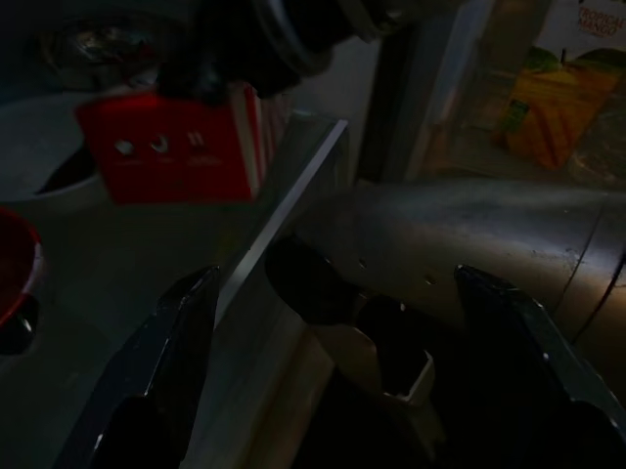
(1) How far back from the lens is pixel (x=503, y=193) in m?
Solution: 0.215m
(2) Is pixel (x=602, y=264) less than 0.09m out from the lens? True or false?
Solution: false
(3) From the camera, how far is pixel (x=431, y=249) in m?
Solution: 0.222m
